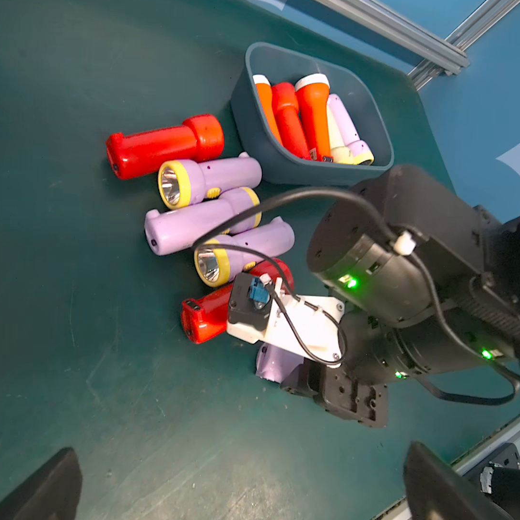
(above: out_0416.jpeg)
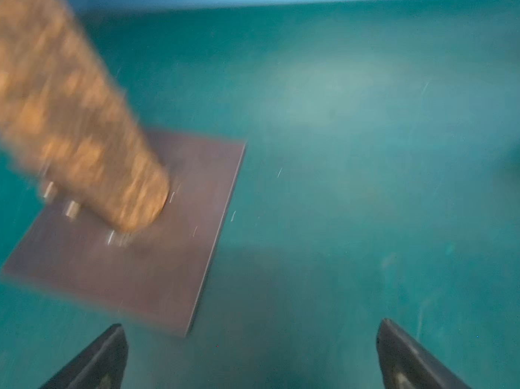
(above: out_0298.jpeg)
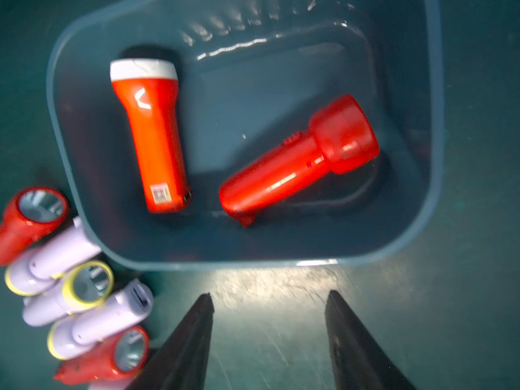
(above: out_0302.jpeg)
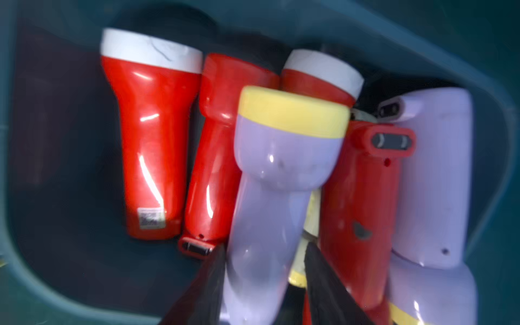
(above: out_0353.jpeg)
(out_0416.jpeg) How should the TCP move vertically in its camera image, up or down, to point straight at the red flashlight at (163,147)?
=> Up, in the image.
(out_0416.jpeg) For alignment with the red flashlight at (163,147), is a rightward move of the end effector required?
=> No
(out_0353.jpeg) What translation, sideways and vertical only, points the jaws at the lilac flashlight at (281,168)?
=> 0.8 cm right and 5.1 cm up, then it's aligned.
